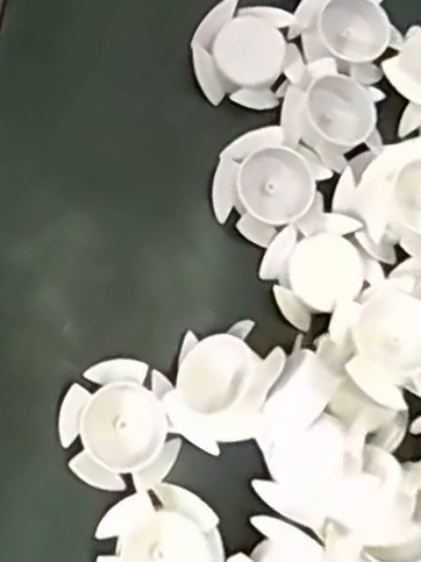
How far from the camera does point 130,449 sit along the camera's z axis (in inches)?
11.27

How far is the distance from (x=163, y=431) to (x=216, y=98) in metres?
0.119

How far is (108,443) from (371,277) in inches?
4.29

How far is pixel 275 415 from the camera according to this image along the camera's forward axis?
26.9cm

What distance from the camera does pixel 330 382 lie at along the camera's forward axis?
0.899ft

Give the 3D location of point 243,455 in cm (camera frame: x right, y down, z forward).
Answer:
(1.0, 5.7, 28.9)

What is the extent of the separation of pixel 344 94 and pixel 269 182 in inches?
1.74

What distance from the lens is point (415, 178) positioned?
0.299 meters

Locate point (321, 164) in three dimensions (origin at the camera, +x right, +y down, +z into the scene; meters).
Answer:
(0.040, -0.042, 0.293)

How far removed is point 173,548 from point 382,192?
0.137 m

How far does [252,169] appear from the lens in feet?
0.977

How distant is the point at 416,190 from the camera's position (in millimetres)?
298

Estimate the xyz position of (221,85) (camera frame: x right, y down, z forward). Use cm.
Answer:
(0.4, -7.2, 29.2)

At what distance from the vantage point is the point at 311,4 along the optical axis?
298 mm

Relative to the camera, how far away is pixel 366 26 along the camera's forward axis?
1.012 feet

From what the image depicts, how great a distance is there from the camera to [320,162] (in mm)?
293

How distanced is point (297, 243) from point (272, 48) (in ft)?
0.234

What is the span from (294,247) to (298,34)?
0.266 ft
